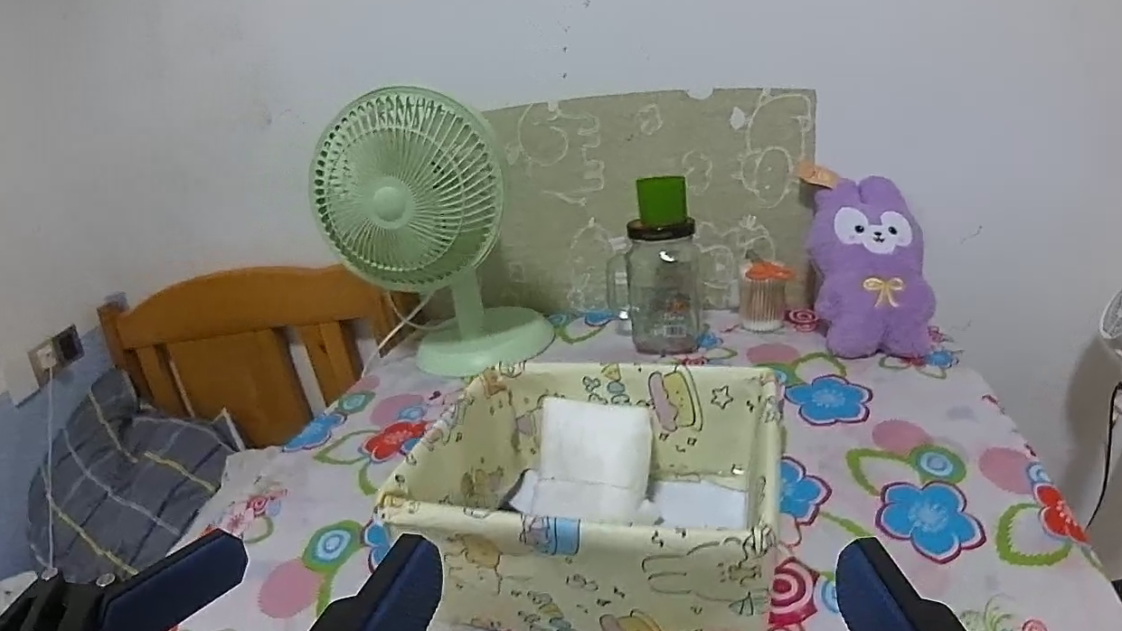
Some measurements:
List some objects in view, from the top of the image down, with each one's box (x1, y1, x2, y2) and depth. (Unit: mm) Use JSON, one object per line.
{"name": "green desk fan", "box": [310, 87, 553, 377], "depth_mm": 462}
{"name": "purple plush toy", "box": [804, 165, 936, 358], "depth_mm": 550}
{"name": "glass jar with handle", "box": [608, 177, 702, 354], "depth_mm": 566}
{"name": "toothpick container", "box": [740, 260, 794, 333], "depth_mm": 610}
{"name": "white folded towel", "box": [533, 397, 652, 523], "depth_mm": 346}

